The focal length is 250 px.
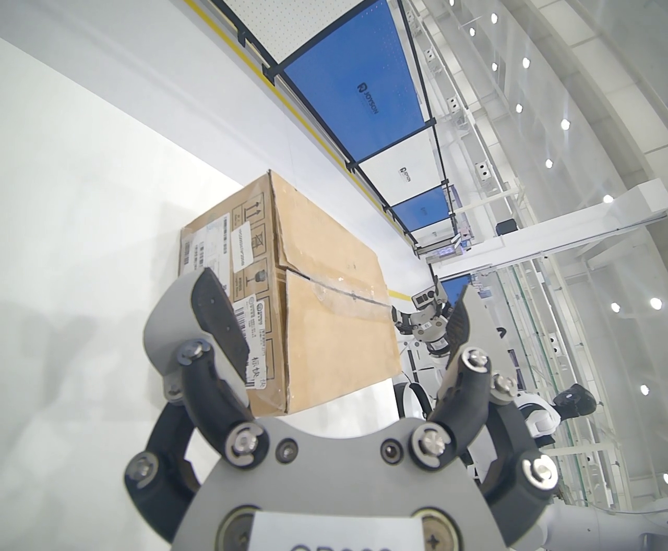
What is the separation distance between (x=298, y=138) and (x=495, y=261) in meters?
5.793

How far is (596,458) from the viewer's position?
531.0 centimetres

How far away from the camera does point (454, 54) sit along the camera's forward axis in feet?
18.571

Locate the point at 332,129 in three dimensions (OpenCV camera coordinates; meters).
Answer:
(-0.073, -1.570, 2.619)

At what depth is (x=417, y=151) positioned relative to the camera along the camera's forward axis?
304.7 cm

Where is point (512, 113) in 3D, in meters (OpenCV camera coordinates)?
(4.357, -4.109, 5.963)

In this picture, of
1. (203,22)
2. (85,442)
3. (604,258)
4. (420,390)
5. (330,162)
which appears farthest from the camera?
(604,258)

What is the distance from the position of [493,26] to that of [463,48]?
0.823 m

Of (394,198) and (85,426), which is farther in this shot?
(394,198)

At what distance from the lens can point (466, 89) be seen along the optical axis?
20.001ft

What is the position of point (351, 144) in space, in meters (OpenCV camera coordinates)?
(0.145, -1.518, 2.847)

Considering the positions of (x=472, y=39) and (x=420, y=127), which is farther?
(x=472, y=39)

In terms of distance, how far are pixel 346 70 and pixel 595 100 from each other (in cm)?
487.9

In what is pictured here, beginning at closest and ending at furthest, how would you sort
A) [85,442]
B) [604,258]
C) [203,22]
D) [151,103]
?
[85,442] → [151,103] → [203,22] → [604,258]

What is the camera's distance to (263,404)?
0.205m

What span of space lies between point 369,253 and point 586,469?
9.116 meters

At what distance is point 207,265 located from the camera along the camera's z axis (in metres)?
0.280

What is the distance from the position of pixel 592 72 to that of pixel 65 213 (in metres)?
6.579

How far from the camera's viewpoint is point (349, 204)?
9.457ft

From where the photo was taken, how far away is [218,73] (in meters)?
1.445

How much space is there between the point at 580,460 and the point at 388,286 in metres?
7.308

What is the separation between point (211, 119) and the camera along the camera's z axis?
1.301 m

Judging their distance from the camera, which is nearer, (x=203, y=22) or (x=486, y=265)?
(x=203, y=22)
